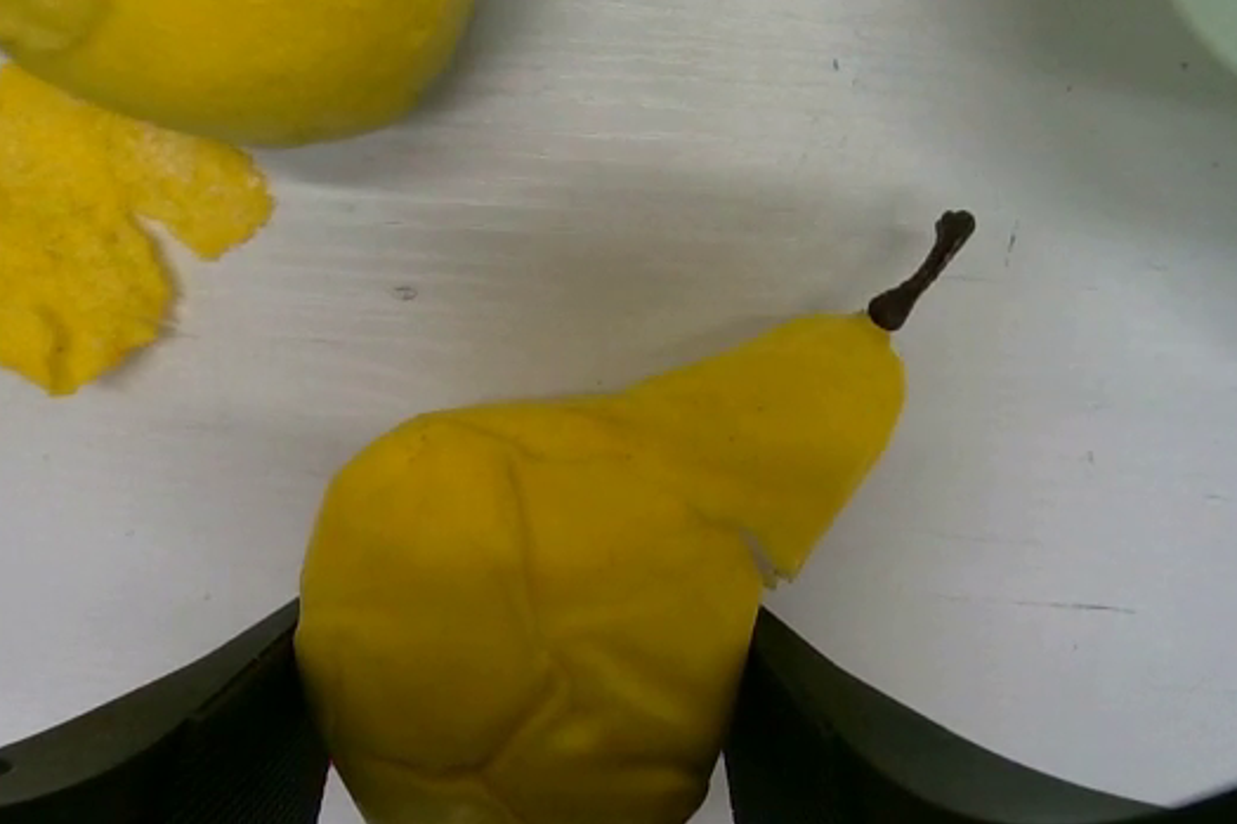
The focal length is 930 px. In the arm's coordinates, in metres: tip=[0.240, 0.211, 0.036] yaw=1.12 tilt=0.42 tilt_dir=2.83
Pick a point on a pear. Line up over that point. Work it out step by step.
Pear: pixel (534, 577)
Spot straight below the gripper: (530, 601)
Error right in the image: about 0.004 m
Error up in the image: about 0.025 m
Image right, in the arm's axes = (cos(yaw), sin(yaw)) = (cos(1.12), sin(1.12)) = (0.436, 0.900)
Image up, in the arm's axes = (-sin(yaw), cos(yaw)) = (-0.900, 0.436)
Move = error right * image right + error up * image up = 0.004 * (0.436, 0.900) + 0.025 * (-0.900, 0.436) = (-0.021, 0.015) m
Target = tip + move = (0.240, 0.211) + (-0.021, 0.015) = (0.219, 0.226) m
Distance to move = sqrt((-0.021)^2 + 0.015^2) = 0.026 m
Lined up before the move (within 0.02 m)? 0.026 >= 0.02, so no
